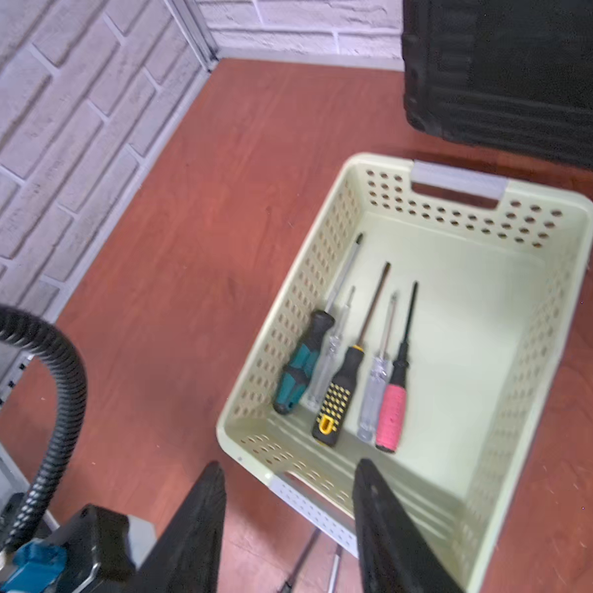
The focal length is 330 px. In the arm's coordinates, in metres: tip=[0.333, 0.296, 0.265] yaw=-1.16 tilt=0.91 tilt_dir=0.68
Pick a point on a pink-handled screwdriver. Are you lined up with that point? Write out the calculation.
Pink-handled screwdriver: at (395, 394)
Where the gripper would land, going straight down: (385, 457)
Gap right in the picture: about 0.016 m
Gap up in the picture: about 0.052 m
Picture right, in the arm's axes = (cos(yaw), sin(yaw)) = (cos(-1.16), sin(-1.16)) = (0.399, -0.917)
Picture up, in the arm's axes = (-sin(yaw), cos(yaw)) = (0.917, 0.399)
Move = gap right * picture right + gap up * picture up = 0.016 * (0.399, -0.917) + 0.052 * (0.917, 0.399) = (0.054, 0.006) m
Goal = tip + move = (0.333, 0.296) + (0.054, 0.006) = (0.387, 0.302) m
Length of the move = sqrt(0.054^2 + 0.006^2) = 0.054 m
Lined up (within 0.02 m)? 0.054 >= 0.02, so no
